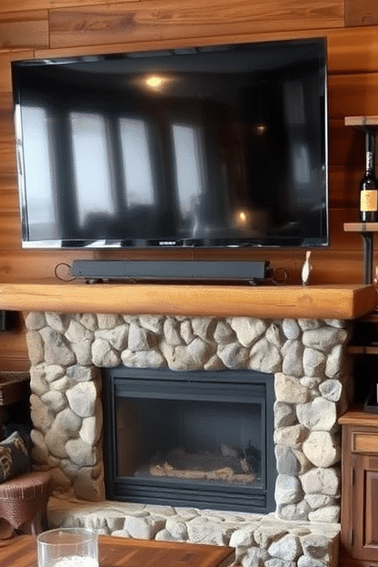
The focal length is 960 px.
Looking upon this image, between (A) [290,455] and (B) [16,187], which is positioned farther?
(B) [16,187]

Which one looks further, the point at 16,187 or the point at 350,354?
the point at 16,187

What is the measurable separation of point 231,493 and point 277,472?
0.31 metres

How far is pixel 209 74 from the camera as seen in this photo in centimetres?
434

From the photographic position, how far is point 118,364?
4491mm

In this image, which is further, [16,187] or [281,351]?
[16,187]

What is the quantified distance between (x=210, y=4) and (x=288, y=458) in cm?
211

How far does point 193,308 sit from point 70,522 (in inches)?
46.5

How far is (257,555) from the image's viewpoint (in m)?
4.09

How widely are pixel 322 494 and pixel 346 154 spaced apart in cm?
151

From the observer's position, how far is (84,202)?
15.0 feet

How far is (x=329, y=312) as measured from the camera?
3.89 meters

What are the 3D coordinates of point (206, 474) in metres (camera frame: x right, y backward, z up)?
(0.08, -4.52, -0.91)

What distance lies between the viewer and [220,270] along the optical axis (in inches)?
166

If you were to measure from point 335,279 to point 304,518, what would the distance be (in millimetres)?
1089

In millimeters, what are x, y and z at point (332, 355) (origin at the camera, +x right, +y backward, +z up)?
(608, -4061, -308)

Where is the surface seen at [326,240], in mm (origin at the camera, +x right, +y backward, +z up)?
(598, -4194, 184)

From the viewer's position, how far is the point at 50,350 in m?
4.57

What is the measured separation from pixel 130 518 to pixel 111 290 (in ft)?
3.41

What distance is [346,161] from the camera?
433 centimetres

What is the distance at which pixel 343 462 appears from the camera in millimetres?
4033
